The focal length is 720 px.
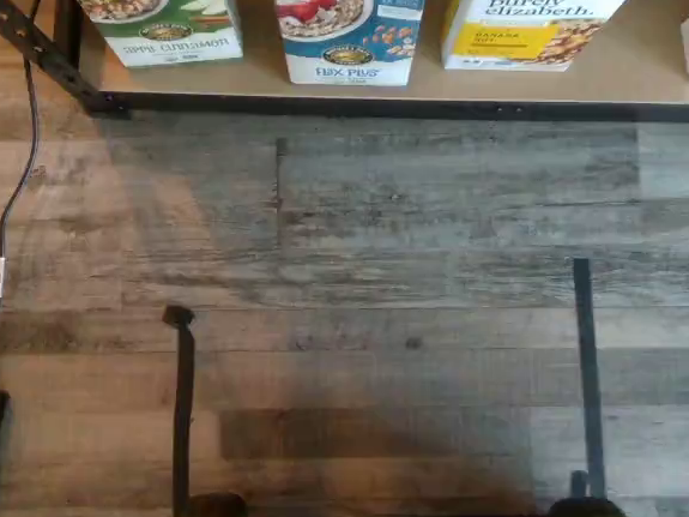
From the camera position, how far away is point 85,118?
33.62 inches

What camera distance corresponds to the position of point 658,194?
83.7 cm

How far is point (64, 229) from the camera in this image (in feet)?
2.763

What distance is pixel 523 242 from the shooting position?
83.1 cm

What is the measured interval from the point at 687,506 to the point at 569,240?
32.2 cm

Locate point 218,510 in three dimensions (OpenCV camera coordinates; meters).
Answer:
(-0.127, 0.254, 0.732)

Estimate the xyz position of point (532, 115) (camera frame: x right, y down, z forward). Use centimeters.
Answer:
(21.3, -16.1, 81.8)

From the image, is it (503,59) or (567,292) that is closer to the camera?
(503,59)

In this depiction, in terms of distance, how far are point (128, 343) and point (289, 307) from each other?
0.613 feet

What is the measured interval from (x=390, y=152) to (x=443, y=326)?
211mm

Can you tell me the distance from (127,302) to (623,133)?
0.607 m

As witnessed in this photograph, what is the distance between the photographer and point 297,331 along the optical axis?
82.5 centimetres

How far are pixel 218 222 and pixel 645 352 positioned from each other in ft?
1.669

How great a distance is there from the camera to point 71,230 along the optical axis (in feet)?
2.762

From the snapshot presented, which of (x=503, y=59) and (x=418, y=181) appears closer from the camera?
(x=503, y=59)

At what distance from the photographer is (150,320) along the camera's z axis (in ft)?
2.724

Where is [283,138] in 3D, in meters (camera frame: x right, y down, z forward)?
(-0.071, -0.140, 0.848)

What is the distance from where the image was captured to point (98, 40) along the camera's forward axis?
77.9cm

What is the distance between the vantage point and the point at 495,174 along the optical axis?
84.1cm

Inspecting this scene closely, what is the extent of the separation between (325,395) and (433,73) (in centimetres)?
37.3
